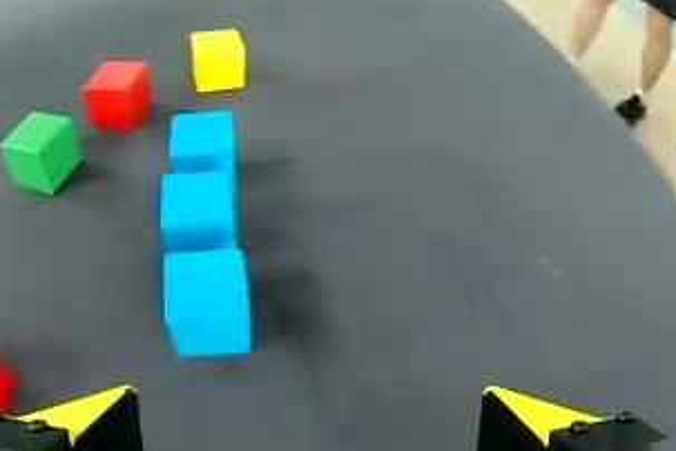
Set the gripper width for the blue cube at (206, 284): how wide is it? Round it. Reply in plain English.
=> 0.03 meters
For this image, determine the depth of the blue cube at (206, 284). Round it. Reply in plain English.
=> 0.16 meters, roughly.
For this image, determine the depth of the green cube at (41, 150). Round it. Reply in plain English.
=> 0.20 meters from the camera.
depth of the red cube at (121, 90)
Round it. Reply in plain English.
=> Approximately 0.24 meters.
